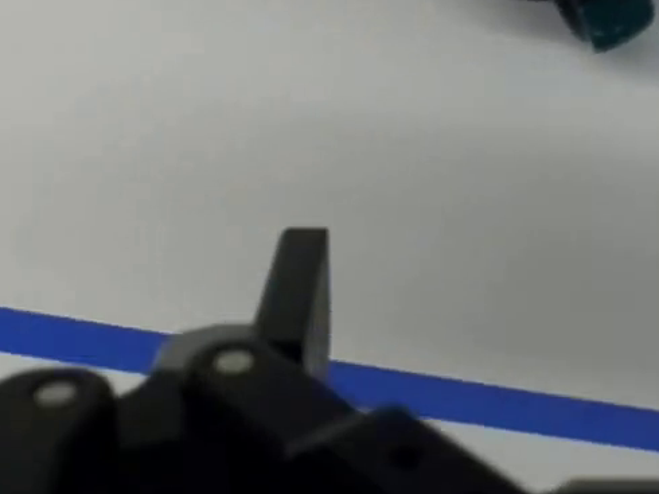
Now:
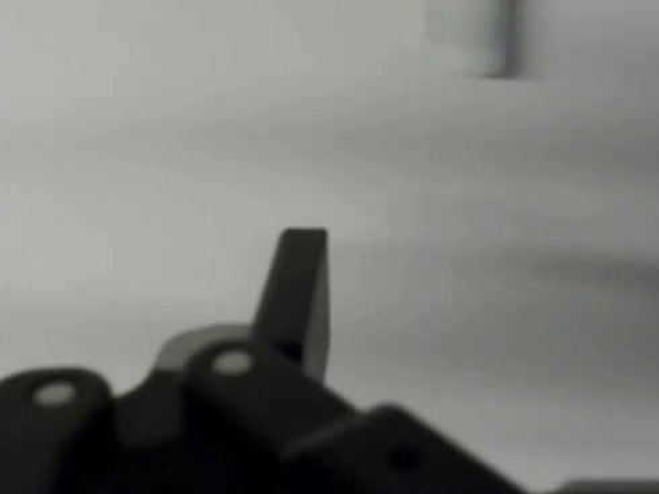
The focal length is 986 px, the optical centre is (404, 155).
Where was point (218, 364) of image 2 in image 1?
on the gripper
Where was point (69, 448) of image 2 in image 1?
on the gripper
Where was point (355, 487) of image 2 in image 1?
on the gripper
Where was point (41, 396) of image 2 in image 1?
on the gripper
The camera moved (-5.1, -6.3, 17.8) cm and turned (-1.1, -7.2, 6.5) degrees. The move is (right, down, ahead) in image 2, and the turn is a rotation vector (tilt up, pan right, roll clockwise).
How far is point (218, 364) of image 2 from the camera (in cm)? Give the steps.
Same point in image 1: it moves with the camera, so can't triangulate
Depth ≈ 11.4 cm
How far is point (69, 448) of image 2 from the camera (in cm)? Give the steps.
Same point in image 1: it moves with the camera, so can't triangulate
Depth ≈ 9.9 cm
